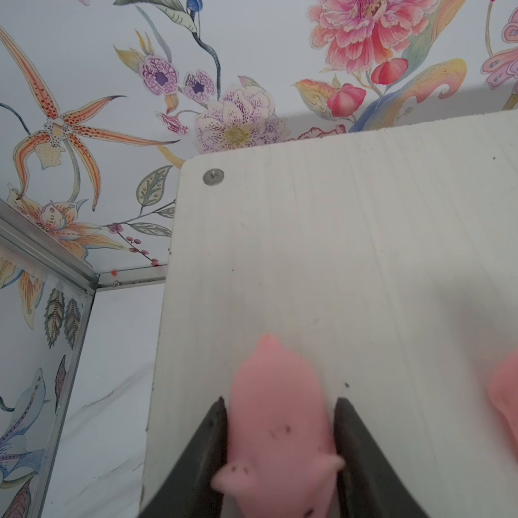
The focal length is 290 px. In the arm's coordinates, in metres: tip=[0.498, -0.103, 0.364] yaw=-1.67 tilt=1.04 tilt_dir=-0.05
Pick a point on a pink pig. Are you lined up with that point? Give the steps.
Pink pig: pixel (284, 465)
Going straight down, the gripper lands at: (282, 416)
Offset right in the picture ≈ 0.002 m
Offset up in the picture ≈ -0.011 m
Picture right, in the arm's axes = (cos(yaw), sin(yaw)) = (cos(-1.67), sin(-1.67)) = (-0.099, -0.995)
Picture up, in the arm's axes = (-sin(yaw), cos(yaw)) = (0.995, -0.099)
Move = offset right × picture right + offset up × picture up = 0.002 × (-0.099, -0.995) + (-0.011) × (0.995, -0.099) = (-0.011, -0.001) m
Goal = tip + move = (0.498, -0.103) + (-0.011, -0.001) = (0.487, -0.104) m
Distance to move = √((-0.011)² + (-0.001)²) = 0.011 m
Lined up (within 0.02 m)? 0.011 < 0.02, so yes
